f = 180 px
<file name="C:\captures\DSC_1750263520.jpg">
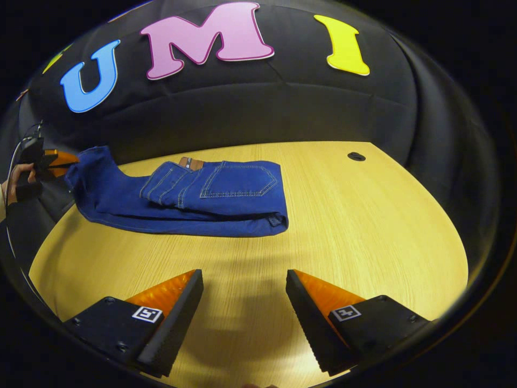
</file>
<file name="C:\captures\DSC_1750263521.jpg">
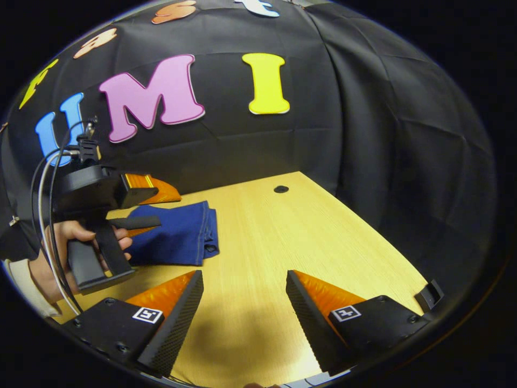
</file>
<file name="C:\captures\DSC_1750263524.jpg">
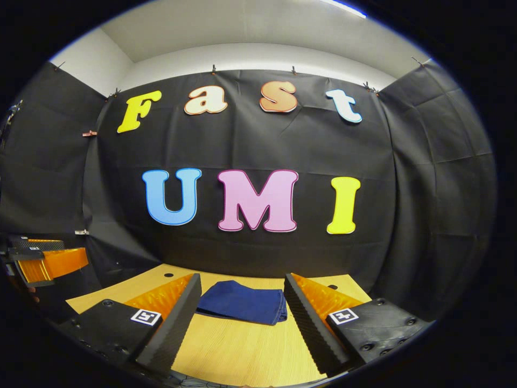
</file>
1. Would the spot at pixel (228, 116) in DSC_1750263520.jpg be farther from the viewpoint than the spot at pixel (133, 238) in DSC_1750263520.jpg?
Yes.
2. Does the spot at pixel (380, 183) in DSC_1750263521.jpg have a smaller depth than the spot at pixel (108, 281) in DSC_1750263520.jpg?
No.
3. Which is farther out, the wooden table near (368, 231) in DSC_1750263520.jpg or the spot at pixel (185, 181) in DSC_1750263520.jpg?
The spot at pixel (185, 181) in DSC_1750263520.jpg.
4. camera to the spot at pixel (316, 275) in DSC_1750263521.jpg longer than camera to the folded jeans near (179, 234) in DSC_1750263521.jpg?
No.
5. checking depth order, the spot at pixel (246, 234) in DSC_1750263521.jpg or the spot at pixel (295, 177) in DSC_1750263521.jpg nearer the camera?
The spot at pixel (246, 234) in DSC_1750263521.jpg.
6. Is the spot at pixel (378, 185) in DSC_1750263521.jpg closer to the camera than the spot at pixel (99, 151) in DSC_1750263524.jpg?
Yes.
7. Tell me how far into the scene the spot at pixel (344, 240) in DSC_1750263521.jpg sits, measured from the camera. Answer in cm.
34.1 cm.
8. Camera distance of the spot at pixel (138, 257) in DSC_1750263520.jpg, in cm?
22.5 cm.
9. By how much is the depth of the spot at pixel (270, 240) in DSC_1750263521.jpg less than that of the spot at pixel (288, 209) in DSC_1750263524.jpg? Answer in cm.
41.3 cm.
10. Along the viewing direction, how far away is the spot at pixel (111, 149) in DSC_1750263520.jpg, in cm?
50.5 cm.
